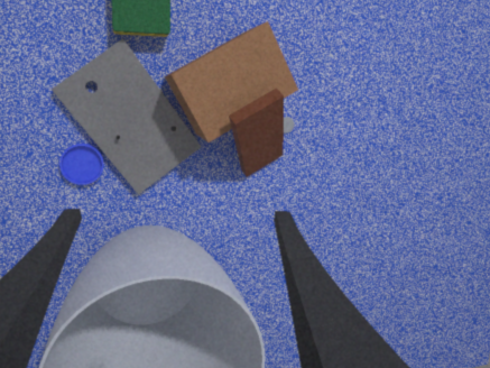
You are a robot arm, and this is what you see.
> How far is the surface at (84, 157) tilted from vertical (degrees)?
90
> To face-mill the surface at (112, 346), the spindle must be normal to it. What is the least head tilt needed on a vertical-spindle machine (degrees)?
76
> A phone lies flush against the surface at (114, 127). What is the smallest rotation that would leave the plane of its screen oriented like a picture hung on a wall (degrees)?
90
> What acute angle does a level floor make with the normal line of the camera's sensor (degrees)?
66
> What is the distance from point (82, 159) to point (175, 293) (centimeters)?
24.5
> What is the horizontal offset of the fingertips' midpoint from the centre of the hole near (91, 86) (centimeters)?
7.6
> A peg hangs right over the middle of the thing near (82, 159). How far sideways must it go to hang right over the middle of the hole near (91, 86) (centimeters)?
10.2
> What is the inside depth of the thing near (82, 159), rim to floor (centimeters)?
0.8
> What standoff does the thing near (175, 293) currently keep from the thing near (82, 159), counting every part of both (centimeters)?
7.9
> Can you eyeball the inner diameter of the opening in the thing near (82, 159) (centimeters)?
5.0
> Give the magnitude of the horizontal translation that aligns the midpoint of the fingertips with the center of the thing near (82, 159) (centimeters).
9.7
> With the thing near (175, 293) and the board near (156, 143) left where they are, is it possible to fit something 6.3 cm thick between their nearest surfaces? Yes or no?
no
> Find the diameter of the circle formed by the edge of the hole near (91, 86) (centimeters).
1.5
